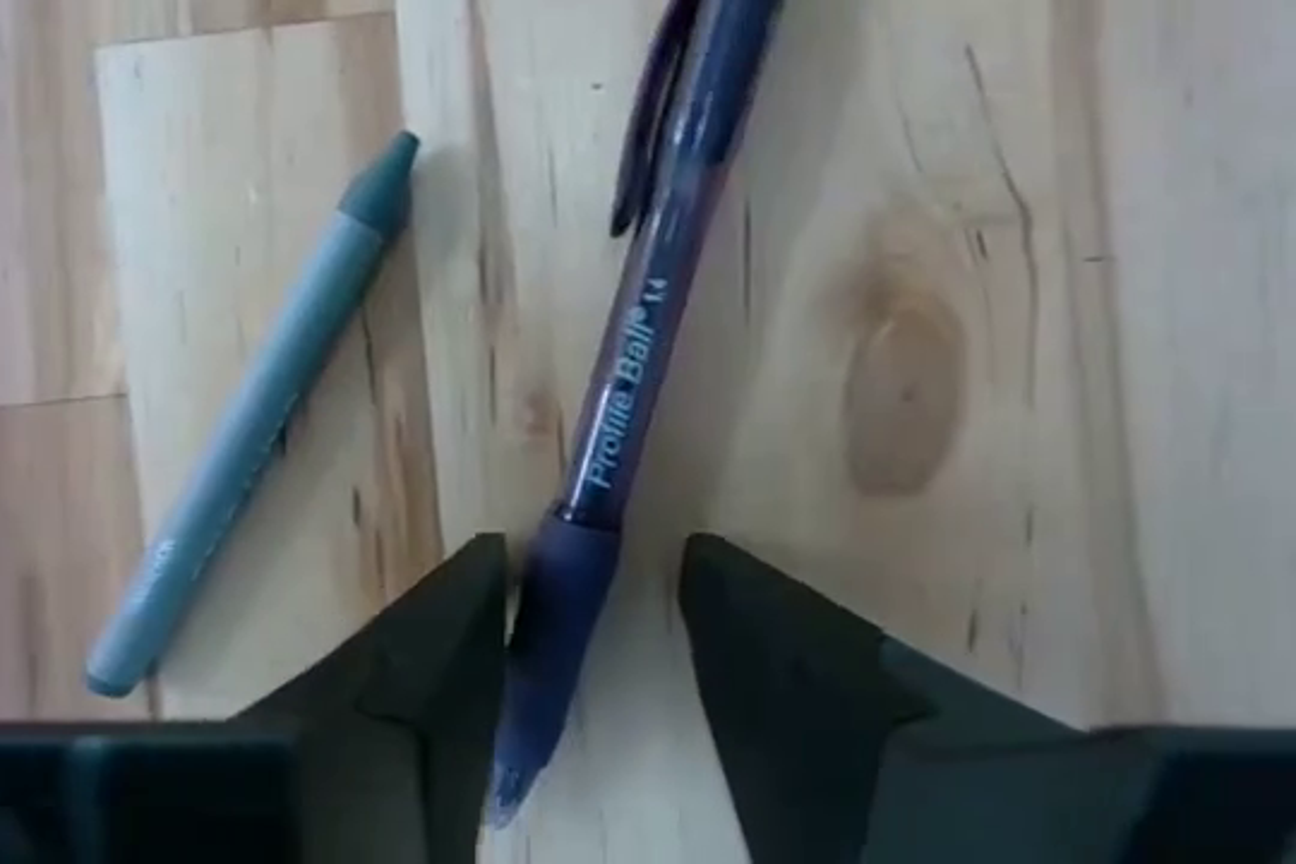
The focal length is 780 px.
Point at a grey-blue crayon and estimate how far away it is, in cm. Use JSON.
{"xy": [370, 219], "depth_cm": 10.0}
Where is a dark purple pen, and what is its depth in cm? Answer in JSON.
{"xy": [711, 85], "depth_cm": 9.3}
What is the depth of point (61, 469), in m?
0.109
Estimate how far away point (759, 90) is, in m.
0.099
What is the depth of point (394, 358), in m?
0.105
